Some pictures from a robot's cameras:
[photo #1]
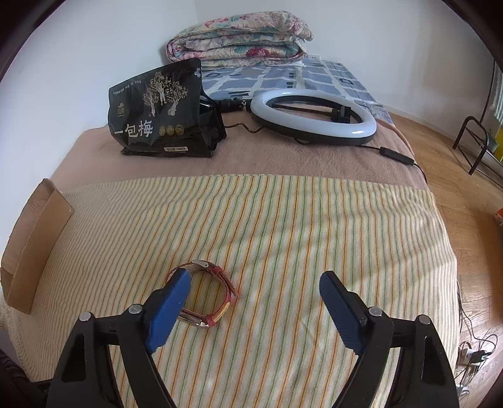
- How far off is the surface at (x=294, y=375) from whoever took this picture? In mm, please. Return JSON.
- {"result_mm": 115}
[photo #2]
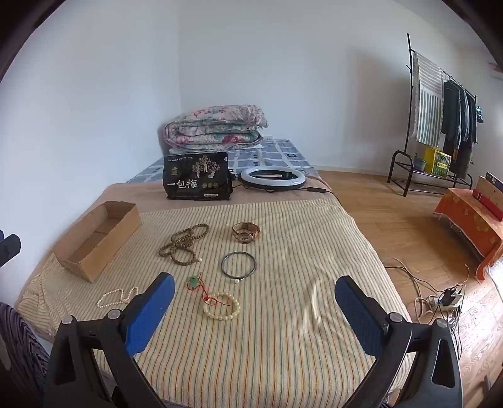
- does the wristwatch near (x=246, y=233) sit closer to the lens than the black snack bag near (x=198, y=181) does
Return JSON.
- {"result": true}
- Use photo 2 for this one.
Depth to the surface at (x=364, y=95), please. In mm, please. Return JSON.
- {"result_mm": 1409}
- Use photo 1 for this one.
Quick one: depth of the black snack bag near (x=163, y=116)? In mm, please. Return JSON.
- {"result_mm": 246}
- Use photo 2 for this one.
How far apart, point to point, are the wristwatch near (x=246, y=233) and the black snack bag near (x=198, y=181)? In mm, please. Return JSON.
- {"result_mm": 288}
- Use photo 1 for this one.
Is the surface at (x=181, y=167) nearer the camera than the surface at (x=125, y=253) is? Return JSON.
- {"result": false}
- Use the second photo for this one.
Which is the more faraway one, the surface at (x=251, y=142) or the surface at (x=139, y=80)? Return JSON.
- {"result": "surface at (x=251, y=142)"}
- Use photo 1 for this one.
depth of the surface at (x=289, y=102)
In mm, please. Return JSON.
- {"result_mm": 383}
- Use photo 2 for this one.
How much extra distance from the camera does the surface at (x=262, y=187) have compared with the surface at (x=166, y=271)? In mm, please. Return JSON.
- {"result_mm": 304}
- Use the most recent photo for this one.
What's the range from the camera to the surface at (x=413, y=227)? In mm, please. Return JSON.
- {"result_mm": 1006}
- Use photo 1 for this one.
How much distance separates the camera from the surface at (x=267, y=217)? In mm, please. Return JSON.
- {"result_mm": 203}
